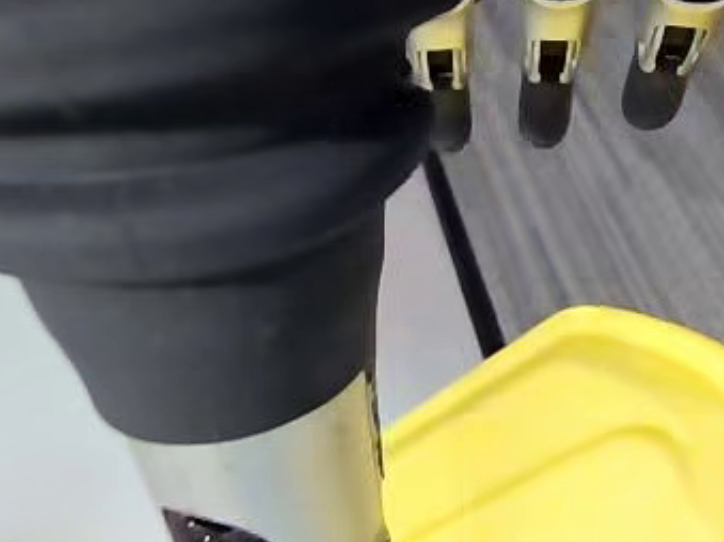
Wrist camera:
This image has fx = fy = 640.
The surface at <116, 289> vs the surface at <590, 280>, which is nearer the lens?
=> The surface at <116, 289>
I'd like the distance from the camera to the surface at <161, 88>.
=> About 1.7 in
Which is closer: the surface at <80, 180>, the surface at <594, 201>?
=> The surface at <80, 180>
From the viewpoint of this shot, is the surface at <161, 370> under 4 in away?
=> Yes
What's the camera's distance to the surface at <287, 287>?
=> About 2.1 in
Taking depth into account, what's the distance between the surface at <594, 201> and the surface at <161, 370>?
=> About 31.2 in
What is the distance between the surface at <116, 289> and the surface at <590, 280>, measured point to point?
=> About 30.1 in
